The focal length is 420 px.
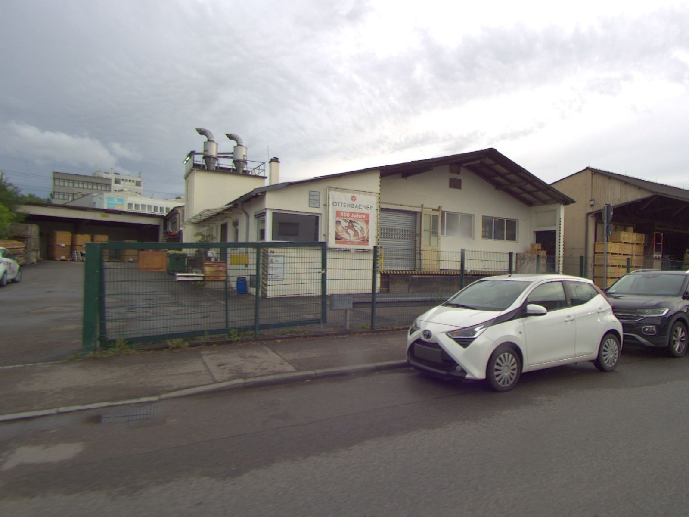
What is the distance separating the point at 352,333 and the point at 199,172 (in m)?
22.7

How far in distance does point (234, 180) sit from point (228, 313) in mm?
22719

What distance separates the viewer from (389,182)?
20.2 m

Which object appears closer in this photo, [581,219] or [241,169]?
[581,219]

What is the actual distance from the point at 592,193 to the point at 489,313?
24827 millimetres

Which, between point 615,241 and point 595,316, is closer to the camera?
point 595,316

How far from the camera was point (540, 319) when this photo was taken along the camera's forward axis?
18.7 feet

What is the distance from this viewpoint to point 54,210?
39544 mm

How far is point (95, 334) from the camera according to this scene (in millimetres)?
6831

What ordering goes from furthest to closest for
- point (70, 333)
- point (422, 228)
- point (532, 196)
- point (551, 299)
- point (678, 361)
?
point (532, 196) > point (422, 228) > point (70, 333) > point (678, 361) > point (551, 299)

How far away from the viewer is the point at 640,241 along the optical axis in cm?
2696

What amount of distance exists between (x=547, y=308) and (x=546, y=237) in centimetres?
2021

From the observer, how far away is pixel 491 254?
23.4 m

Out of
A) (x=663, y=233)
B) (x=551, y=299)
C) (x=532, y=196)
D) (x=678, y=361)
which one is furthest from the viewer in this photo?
(x=663, y=233)

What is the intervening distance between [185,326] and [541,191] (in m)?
21.3

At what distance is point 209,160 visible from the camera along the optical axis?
29.6 m

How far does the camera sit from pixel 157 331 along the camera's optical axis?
733cm

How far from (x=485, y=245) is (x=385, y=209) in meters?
6.68

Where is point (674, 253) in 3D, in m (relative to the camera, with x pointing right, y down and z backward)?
(27.52, -0.41, -33.90)

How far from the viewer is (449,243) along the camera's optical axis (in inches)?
867

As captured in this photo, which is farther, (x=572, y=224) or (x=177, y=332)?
(x=572, y=224)

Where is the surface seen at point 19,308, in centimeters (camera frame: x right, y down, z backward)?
(-789, 118, -1078)

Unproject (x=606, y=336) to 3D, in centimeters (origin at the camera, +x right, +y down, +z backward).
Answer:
(408, 117, -639)
